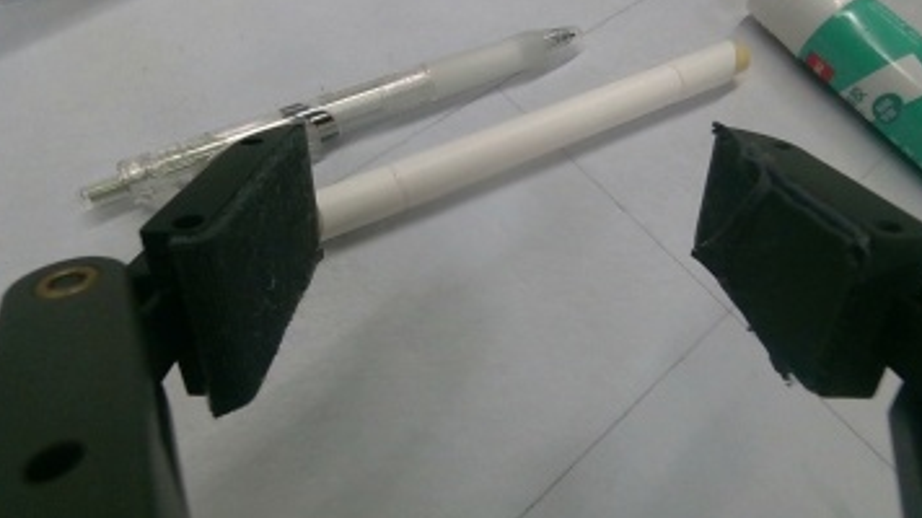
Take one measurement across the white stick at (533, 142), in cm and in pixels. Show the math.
Physical span ~ 1.3 cm
Edge pixels: (524, 115), (540, 159)
Span in the image = sqrt((540 - 524)**2 + (159 - 115)**2) = 47 px
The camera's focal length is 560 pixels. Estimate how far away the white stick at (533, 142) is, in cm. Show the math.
Depth = focal length * physical span / span in the image = 560 * 1.3 / 47 = 15.5 cm
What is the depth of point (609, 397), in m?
0.131
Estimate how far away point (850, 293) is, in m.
0.073
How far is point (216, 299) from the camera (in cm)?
7.3
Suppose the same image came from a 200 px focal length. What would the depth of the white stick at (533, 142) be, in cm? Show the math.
Depth = focal length * physical span / span in the image = 200 * 1.3 / 47 = 5.5 cm
